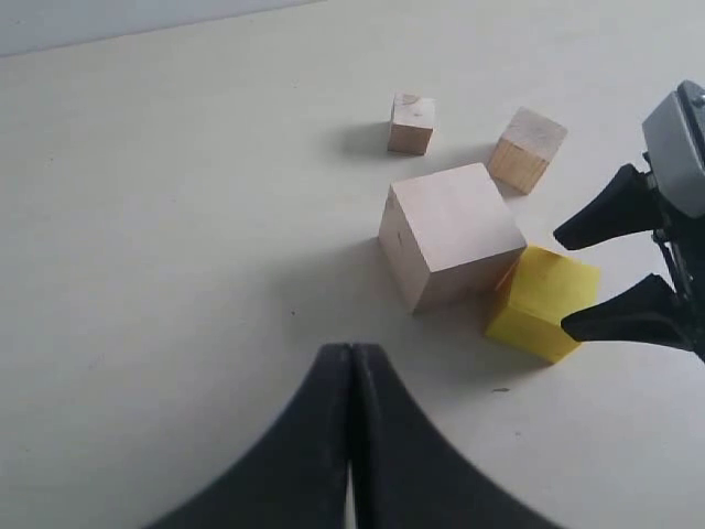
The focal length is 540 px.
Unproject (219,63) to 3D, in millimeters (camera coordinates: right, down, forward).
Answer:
(-137, -185, 572)

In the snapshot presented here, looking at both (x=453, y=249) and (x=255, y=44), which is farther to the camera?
(x=255, y=44)

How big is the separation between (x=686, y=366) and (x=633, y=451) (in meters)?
0.091

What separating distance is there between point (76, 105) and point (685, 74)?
0.655 meters

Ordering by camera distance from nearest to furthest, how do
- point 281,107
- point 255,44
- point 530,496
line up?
point 530,496 < point 281,107 < point 255,44

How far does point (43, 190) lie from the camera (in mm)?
475

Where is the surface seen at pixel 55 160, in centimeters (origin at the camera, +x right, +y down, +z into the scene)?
(-26.5, -7.2, 49.2)

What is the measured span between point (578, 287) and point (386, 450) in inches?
14.35

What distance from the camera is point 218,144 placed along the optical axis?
51.7 centimetres

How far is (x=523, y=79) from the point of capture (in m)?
0.599

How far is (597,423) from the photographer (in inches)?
16.21

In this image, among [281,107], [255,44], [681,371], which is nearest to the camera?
[681,371]

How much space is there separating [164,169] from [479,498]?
48.0 cm

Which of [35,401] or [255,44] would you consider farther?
[255,44]

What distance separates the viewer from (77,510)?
0.353 m

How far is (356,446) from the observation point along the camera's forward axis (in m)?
0.098

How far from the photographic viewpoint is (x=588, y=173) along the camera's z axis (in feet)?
1.764

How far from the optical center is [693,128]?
271 mm

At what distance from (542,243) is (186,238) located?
0.314m

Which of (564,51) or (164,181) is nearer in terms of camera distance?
(164,181)

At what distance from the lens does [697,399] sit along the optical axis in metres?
0.428

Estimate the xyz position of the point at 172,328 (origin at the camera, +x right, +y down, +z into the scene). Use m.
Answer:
(-0.137, 0.069, 0.421)

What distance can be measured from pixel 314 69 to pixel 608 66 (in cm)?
33.3
